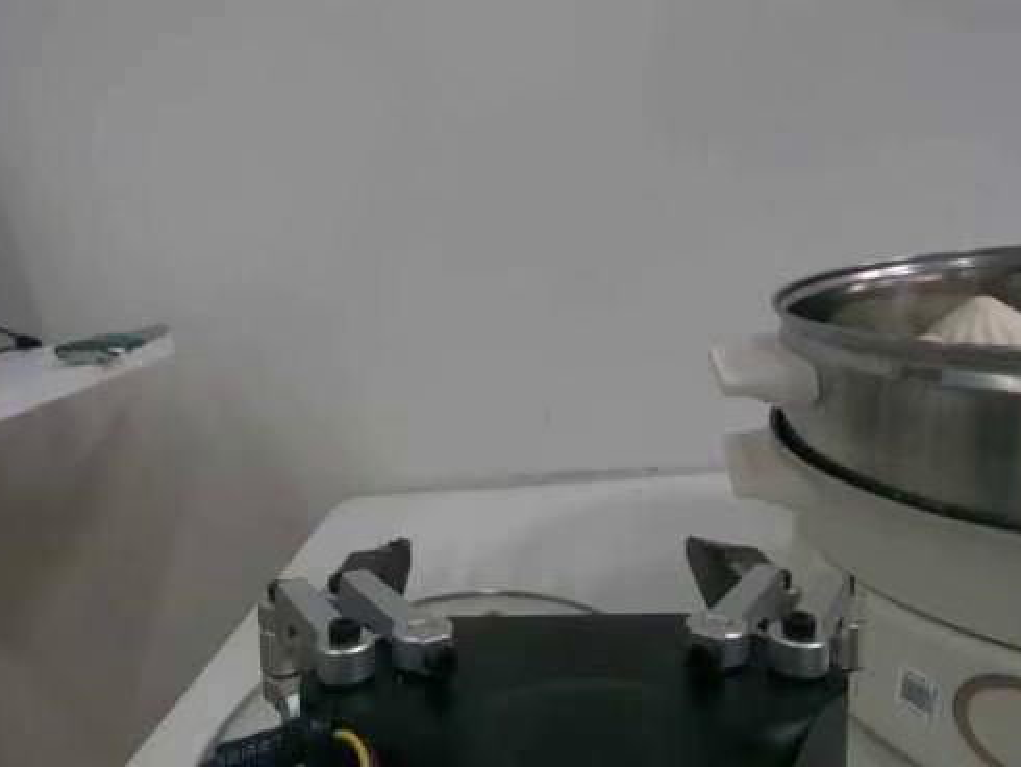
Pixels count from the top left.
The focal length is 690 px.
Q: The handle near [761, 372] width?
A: Just about 1.9 inches.
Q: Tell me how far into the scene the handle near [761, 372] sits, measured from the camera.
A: Looks like 13.4 inches.
